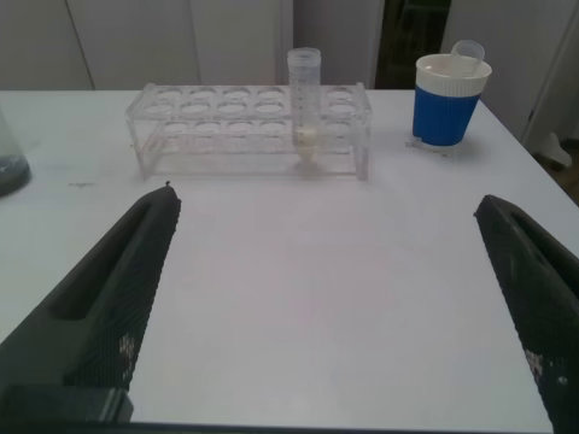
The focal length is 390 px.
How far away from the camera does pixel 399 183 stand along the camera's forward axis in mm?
404

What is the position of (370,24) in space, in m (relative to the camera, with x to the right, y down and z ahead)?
(0.236, -0.556, 1.129)

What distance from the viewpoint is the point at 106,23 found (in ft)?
4.209

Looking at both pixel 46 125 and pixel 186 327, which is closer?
pixel 186 327

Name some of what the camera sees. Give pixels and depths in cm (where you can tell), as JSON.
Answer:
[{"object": "blue paper cup", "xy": [450, 103], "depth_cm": 41.1}, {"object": "clear rack", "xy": [250, 127]}]

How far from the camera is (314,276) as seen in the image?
0.305 metres

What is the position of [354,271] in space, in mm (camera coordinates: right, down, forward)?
(51, 43, 309)

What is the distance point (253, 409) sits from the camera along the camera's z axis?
0.227 meters

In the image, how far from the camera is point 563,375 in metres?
0.080

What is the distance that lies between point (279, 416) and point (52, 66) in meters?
1.488

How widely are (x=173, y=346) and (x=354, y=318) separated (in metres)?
0.125

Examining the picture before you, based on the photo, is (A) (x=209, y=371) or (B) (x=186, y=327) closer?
(A) (x=209, y=371)

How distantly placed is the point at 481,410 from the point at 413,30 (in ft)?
9.568

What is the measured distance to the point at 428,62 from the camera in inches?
17.07

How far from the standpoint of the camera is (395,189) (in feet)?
1.295

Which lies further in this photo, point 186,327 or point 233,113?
point 233,113

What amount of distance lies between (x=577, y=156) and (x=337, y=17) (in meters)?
1.352

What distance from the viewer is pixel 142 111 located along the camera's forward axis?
393 mm
